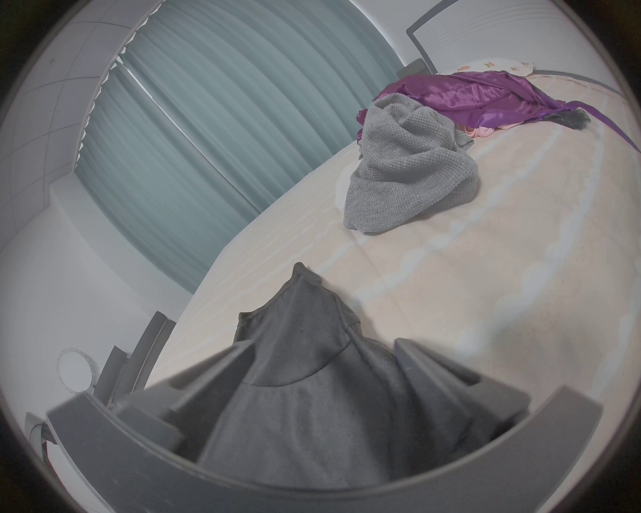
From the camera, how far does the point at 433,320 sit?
9.7cm

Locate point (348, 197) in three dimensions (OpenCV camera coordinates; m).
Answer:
(0.040, -0.082, 0.233)

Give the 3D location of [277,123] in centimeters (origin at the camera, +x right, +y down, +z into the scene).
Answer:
(-29.2, -91.5, 99.8)

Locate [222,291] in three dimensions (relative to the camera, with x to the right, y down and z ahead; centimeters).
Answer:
(-27.7, 10.1, 44.9)

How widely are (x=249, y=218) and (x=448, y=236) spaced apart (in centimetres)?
148.8

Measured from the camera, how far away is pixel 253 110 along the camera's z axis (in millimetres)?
923

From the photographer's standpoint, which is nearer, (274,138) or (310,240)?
(310,240)

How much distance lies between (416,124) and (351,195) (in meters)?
0.118

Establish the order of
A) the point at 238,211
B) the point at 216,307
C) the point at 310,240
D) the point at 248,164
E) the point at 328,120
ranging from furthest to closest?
the point at 238,211
the point at 248,164
the point at 328,120
the point at 216,307
the point at 310,240

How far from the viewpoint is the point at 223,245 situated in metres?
1.545

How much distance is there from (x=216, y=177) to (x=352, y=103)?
1.157m

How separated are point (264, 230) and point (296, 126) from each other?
0.906 metres

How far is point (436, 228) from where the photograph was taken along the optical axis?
14.3cm

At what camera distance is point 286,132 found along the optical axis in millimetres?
1039

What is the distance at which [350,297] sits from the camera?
0.159 m

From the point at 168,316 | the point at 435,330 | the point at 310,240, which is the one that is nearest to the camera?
the point at 435,330

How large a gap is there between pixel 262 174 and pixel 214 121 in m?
0.552

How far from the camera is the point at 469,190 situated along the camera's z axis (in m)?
0.127

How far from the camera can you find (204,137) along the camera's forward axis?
0.981 meters

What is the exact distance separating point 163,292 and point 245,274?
7.133 feet

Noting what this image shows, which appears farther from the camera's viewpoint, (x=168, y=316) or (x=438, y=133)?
(x=168, y=316)

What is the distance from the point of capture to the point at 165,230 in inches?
54.86

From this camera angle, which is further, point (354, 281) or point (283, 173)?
point (283, 173)
